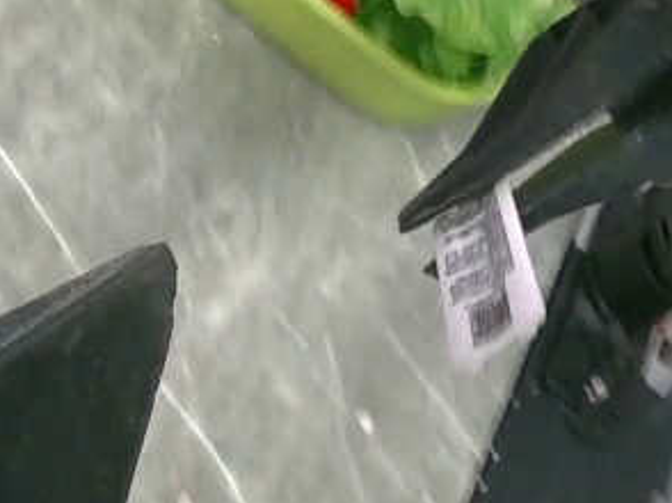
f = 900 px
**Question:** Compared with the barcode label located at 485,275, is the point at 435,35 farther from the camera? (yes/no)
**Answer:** Yes.

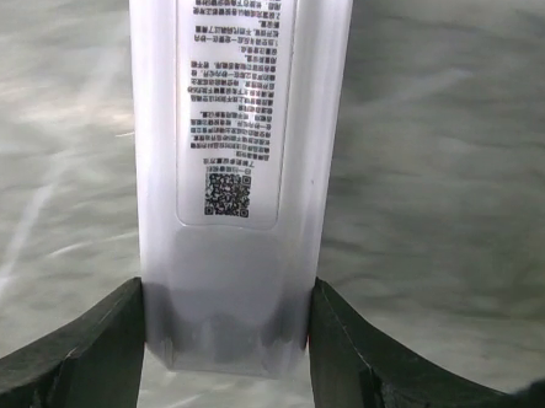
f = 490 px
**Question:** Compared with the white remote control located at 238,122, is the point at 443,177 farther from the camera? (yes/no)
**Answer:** Yes.

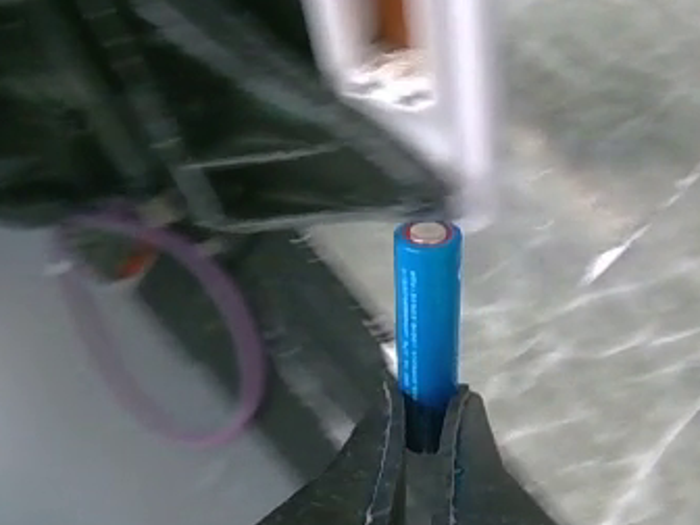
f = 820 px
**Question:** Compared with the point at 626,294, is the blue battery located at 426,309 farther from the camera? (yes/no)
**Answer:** No.

